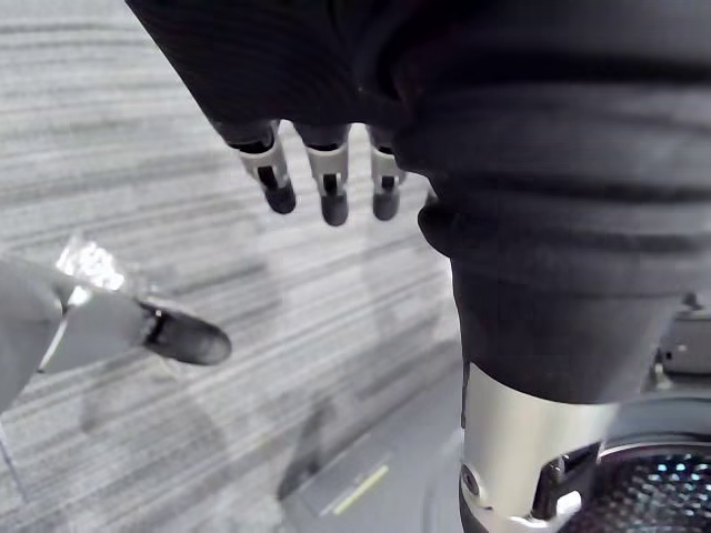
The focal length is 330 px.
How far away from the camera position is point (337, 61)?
7.1 cm

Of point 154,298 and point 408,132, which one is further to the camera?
point 154,298

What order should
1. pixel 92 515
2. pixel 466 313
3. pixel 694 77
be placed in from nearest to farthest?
pixel 694 77 < pixel 466 313 < pixel 92 515

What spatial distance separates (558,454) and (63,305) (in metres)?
0.325

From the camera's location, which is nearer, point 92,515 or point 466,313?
point 466,313

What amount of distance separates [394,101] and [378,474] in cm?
55.8

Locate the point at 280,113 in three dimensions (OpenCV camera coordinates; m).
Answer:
(-0.025, -0.048, 0.097)

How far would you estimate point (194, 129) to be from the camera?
1.942 ft

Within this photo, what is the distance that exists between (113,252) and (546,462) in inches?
24.17

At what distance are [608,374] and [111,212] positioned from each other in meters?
0.643

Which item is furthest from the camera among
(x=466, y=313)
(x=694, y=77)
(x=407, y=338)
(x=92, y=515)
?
(x=407, y=338)

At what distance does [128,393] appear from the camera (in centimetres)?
50.3

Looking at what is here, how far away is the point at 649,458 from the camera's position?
1.303 ft

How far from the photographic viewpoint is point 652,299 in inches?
2.15

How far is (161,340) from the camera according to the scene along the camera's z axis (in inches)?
19.51

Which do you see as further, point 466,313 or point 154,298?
point 154,298

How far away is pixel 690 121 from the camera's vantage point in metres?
0.044

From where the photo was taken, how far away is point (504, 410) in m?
0.075

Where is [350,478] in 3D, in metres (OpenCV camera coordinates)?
(-0.025, 0.315, 0.541)

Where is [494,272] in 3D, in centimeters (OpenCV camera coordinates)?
(2.3, -0.1, 6.0)

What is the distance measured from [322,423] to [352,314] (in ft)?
0.692

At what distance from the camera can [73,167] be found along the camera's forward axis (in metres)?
0.508

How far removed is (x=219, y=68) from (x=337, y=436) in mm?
654
